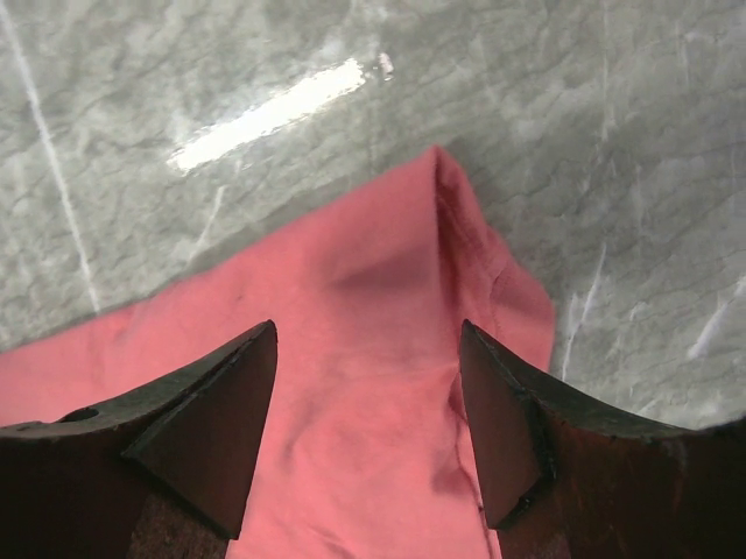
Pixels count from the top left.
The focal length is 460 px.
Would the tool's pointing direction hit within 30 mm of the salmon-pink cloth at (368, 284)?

yes

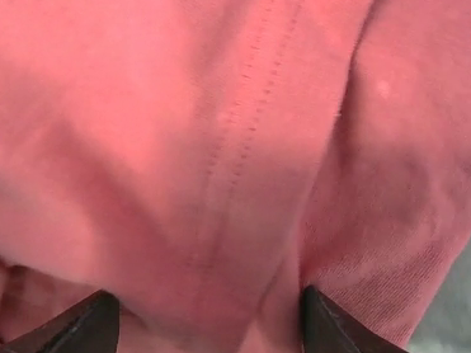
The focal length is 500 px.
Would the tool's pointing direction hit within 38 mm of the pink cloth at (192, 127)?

no

